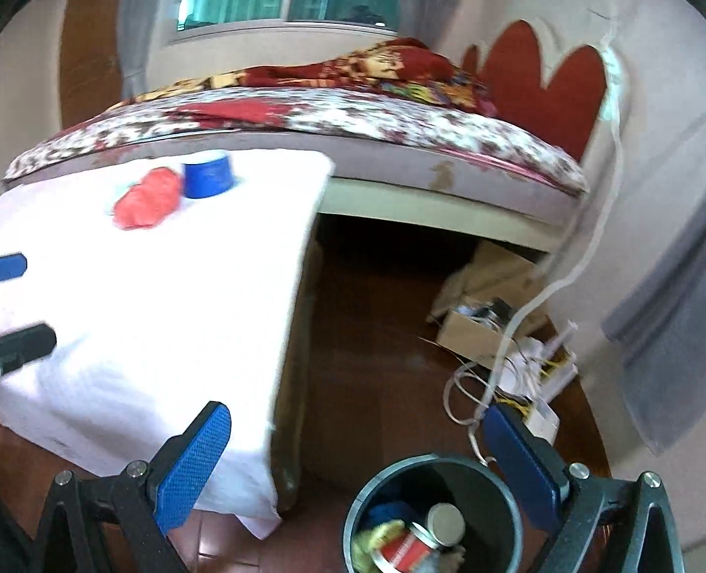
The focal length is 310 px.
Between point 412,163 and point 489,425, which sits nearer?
point 489,425

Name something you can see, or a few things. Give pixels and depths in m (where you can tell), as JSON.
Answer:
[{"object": "white router", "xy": [556, 382], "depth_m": 0.617}, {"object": "red trash", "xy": [148, 203], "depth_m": 0.296}, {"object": "red paper cup", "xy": [406, 552], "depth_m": 0.298}, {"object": "bed", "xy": [329, 118], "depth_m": 0.576}, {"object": "cardboard box", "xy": [482, 316]}, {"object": "dark bin", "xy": [433, 535], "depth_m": 0.336}]

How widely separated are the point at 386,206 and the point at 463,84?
0.963 m

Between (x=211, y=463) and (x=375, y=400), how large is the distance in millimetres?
614

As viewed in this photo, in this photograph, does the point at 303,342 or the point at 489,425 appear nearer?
the point at 489,425

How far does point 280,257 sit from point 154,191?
0.195 meters

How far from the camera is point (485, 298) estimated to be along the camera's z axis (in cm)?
91.1

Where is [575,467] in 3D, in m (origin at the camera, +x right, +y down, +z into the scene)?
(0.063, 0.049, 0.057)

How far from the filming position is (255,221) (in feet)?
1.084

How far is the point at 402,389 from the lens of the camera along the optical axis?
27.03 inches

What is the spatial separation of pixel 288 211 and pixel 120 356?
24.7cm

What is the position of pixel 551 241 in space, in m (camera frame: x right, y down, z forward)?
(0.598, -0.150, 0.778)

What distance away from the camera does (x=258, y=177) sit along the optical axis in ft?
1.428

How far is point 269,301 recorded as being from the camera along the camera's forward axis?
235 millimetres

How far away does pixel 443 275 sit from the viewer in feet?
3.467

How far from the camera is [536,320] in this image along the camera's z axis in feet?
2.212

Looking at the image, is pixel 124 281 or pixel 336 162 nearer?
pixel 124 281

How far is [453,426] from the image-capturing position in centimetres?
62.3
